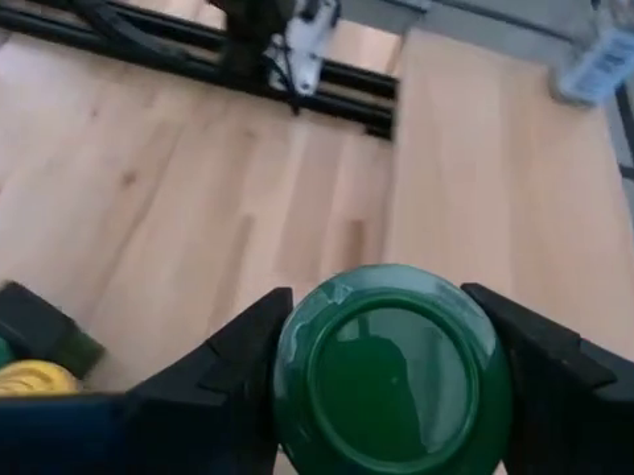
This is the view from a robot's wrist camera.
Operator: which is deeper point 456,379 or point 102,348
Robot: point 102,348
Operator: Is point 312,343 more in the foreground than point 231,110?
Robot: yes
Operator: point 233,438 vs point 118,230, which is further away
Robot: point 118,230
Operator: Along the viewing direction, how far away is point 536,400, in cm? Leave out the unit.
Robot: 6.9
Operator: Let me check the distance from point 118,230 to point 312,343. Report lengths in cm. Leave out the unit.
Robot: 37.7
